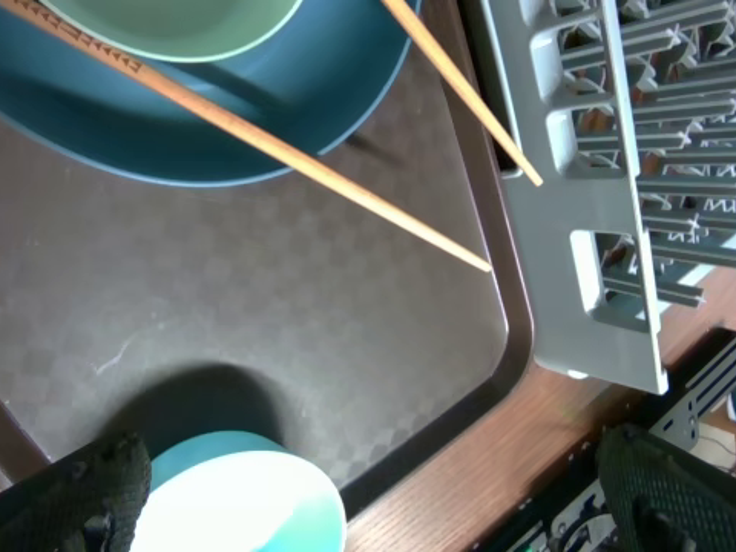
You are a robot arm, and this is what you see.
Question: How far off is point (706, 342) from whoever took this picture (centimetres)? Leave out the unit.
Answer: 50.7

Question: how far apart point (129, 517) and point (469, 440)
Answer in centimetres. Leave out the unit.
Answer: 31.5

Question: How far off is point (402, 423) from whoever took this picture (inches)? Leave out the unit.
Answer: 13.1

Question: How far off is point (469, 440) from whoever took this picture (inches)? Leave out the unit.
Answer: 14.6

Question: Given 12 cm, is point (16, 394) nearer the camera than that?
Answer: Nope

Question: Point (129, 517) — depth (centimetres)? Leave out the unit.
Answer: 8.9

